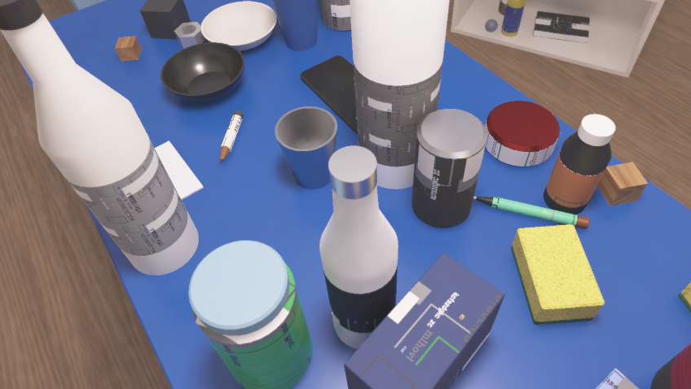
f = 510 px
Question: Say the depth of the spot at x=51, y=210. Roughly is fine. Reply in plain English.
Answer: 55 inches from the camera.

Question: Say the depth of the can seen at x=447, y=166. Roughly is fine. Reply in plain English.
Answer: 18 inches from the camera.

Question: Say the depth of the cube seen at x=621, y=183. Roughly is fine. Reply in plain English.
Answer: 21 inches from the camera.

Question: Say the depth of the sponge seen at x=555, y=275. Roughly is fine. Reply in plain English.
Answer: 19 inches from the camera.

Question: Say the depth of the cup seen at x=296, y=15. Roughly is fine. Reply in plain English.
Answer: 28 inches from the camera.

